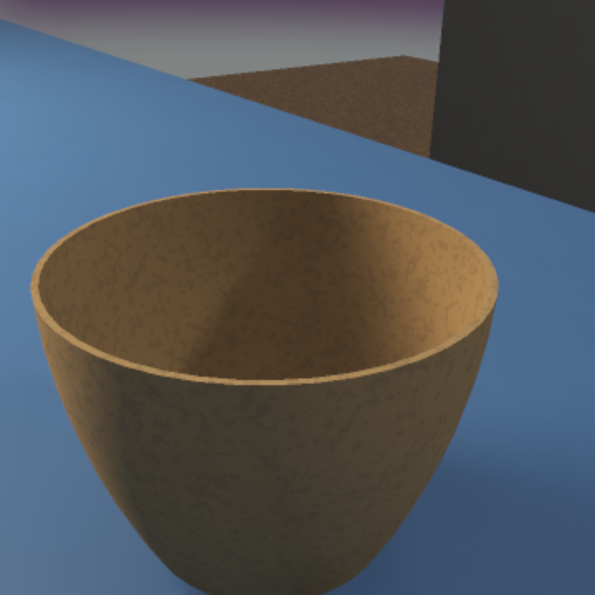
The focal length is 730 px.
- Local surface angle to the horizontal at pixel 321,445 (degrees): 83°
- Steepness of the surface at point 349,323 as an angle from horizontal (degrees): 76°
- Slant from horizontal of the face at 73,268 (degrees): 87°
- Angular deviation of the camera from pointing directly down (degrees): 63°
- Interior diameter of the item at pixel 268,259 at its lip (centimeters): 9 cm
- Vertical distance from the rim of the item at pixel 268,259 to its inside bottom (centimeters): 6 cm
